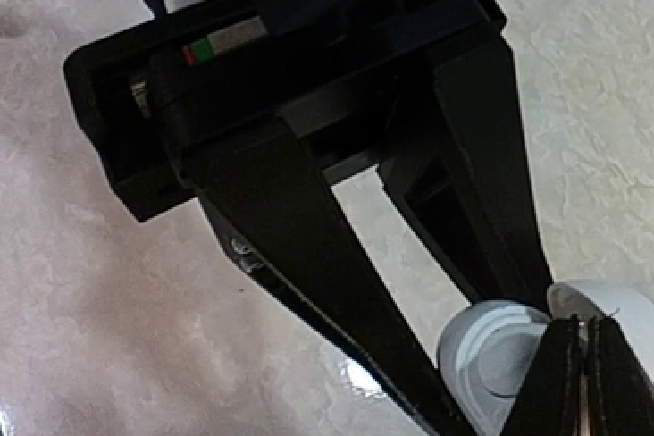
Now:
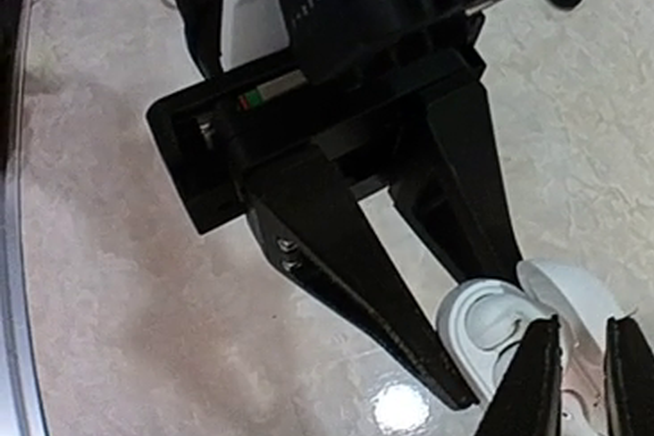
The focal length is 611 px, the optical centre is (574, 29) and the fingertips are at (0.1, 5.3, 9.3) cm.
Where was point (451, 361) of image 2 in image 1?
[456, 407]
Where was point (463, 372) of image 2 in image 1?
[471, 420]
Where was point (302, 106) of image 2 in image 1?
[263, 65]
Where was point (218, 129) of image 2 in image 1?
[153, 92]
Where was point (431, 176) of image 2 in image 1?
[434, 157]
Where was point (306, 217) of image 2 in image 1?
[264, 216]
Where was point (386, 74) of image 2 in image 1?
[384, 22]
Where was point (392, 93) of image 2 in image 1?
[388, 51]
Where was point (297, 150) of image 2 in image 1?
[255, 125]
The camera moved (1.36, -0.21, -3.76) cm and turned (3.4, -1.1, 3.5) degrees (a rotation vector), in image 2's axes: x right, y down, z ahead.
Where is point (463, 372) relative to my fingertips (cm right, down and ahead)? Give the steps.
Same point in image 1: (471, 420)
Lens distortion: too large to triangulate
Estimated depth ≈ 13.0 cm
Right of the camera ≈ -2.7 cm
Down from the camera ≈ 8.3 cm
Offset = (right, down, depth) − fingertips = (-2.7, 8.3, 13.0) − (0.1, 5.3, 9.3) = (-2.8, 3.0, 3.7) cm
Is that point where the fingertips would close? no
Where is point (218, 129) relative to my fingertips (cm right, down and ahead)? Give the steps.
Same point in image 1: (153, 92)
Lens distortion: too large to triangulate
Estimated depth ≈ 12.9 cm
Right of the camera ≈ -8.6 cm
Down from the camera ≈ 2.4 cm
Offset = (right, down, depth) − fingertips = (-8.6, 2.4, 12.9) − (0.1, 5.3, 9.3) = (-8.7, -2.9, 3.6) cm
Is that point where the fingertips would close? no
